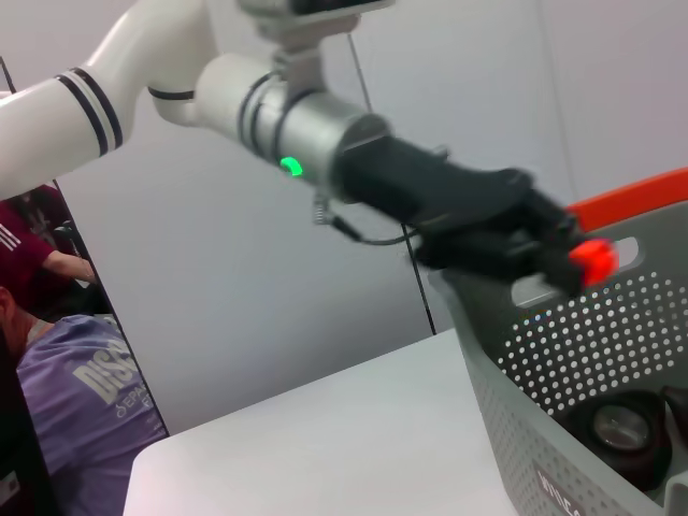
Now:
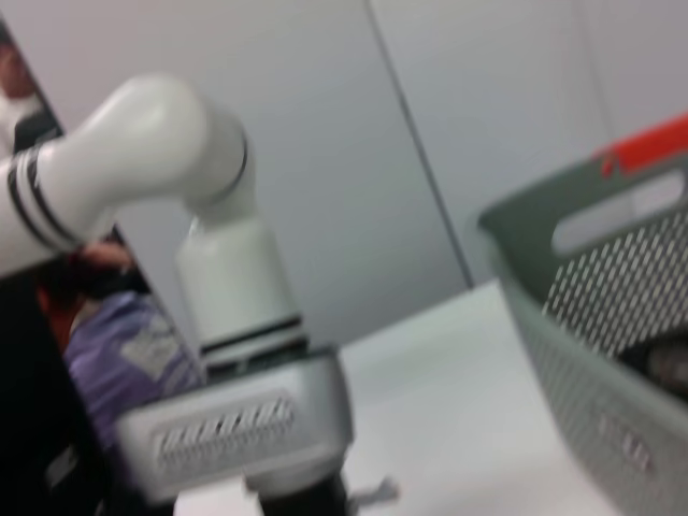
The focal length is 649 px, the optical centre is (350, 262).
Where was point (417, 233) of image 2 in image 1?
[382, 274]
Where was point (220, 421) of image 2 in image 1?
moved
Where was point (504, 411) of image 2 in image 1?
[457, 458]
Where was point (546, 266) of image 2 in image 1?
[502, 319]
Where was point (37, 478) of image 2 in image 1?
out of view
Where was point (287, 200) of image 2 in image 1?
[255, 233]
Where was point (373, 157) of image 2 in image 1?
hidden
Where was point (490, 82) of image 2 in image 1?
[460, 133]
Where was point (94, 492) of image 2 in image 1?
out of view
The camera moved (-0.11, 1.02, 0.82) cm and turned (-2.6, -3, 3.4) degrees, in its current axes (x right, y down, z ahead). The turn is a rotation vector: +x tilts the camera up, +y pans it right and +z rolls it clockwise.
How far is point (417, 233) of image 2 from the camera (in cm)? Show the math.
In image 1: (382, 274)
Lens distortion: small
Without the rotation = (382, 274) rotated by (2.6, 3, -3.4) degrees = (416, 242)
Parallax in y = 242 − 233 = 9 px, too small to triangulate
Depth ≈ 85.4 cm
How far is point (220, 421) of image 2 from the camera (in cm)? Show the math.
In image 1: it moved, so can't triangulate
Depth ≈ 32.8 cm
